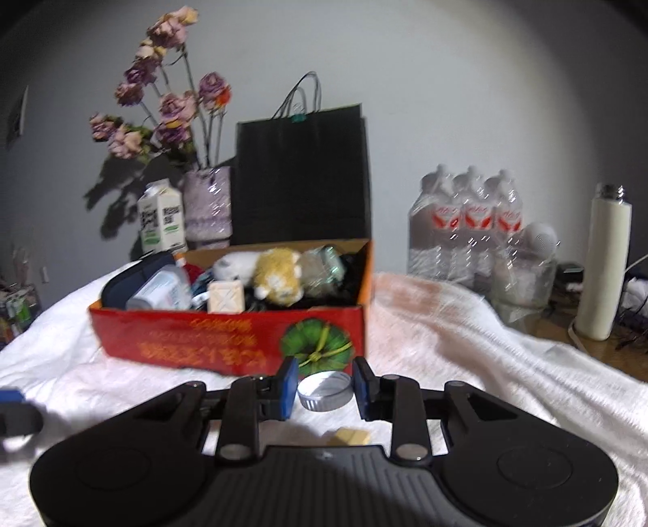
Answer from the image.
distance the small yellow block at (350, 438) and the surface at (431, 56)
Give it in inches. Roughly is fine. 26
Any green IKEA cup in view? no
